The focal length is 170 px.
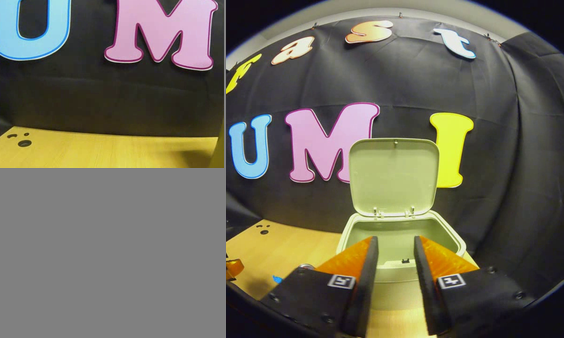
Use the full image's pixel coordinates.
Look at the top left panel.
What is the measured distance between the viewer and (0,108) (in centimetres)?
58.9

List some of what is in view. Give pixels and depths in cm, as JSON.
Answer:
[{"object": "wooden desktop", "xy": [82, 159], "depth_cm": 47.3}]

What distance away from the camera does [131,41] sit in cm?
51.2

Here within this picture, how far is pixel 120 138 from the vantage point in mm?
620

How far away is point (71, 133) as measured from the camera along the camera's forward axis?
64.3 centimetres

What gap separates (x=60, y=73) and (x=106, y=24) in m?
0.23

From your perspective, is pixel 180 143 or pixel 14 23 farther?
pixel 180 143

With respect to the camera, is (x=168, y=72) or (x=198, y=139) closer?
(x=168, y=72)

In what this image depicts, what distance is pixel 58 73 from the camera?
549 millimetres

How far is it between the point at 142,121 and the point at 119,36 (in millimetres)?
342

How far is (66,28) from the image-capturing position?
50.0cm

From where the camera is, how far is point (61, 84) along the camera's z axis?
1.839ft

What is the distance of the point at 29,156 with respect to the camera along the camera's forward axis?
0.46 metres

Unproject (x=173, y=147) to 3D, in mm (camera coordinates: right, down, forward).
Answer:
(236, 259, 566)

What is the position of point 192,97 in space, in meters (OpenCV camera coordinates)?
(0.285, 0.041, 0.559)

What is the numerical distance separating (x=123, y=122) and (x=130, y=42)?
0.32 meters

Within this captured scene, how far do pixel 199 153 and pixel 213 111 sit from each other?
7.49 inches
